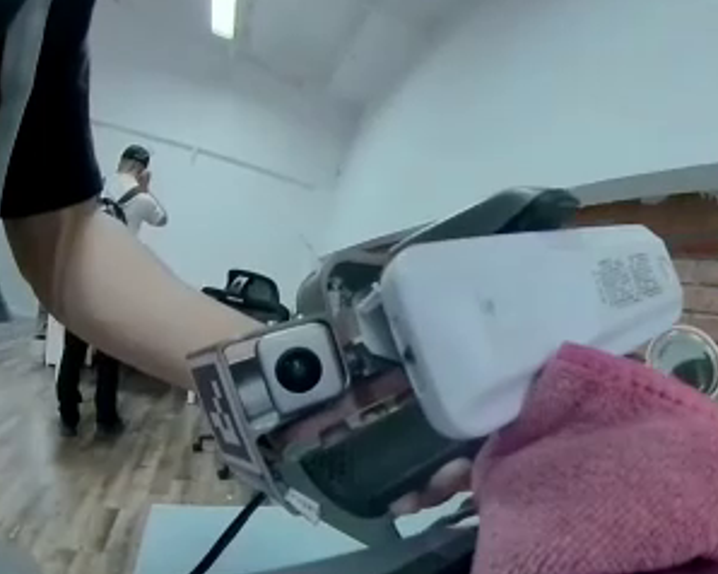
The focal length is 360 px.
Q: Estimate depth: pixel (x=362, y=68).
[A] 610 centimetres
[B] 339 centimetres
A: [B]
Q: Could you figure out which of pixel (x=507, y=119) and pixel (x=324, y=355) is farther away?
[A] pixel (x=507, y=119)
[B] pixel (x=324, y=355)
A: [A]
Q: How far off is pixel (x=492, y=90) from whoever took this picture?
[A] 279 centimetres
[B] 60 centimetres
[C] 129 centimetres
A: [C]
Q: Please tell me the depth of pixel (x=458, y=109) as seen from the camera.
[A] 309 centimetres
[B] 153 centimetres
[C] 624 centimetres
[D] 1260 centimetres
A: [B]
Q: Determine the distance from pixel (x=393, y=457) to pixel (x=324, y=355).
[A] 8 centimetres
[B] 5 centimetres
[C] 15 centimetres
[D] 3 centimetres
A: [B]
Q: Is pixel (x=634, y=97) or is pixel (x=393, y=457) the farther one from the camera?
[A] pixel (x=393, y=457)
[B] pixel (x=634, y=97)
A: [B]
